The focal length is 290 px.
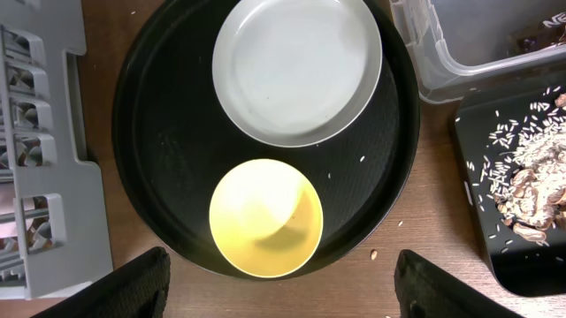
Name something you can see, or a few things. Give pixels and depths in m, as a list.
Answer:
- shallower black rectangular tray [517,267]: 0.277 m

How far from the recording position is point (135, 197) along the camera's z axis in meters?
0.360

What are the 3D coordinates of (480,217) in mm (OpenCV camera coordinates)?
(189, 56, 268)

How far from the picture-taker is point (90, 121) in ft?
1.305

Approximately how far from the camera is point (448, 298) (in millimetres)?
65

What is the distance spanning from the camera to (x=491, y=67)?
0.195 meters

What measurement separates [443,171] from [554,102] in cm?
11.7

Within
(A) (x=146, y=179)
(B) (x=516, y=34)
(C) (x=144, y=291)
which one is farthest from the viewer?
(A) (x=146, y=179)

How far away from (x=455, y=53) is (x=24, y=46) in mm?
491

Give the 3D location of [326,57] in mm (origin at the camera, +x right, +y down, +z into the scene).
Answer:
(51, -111, 317)

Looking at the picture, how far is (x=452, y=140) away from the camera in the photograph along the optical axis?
0.956 ft

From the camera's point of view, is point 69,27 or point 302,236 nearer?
point 302,236

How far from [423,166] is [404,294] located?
0.243 metres

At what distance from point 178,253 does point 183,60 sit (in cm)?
23.8

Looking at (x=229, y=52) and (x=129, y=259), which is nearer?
(x=229, y=52)

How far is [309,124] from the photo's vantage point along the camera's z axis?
0.323 metres

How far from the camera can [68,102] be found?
362 millimetres

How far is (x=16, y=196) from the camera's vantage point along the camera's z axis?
0.977 ft
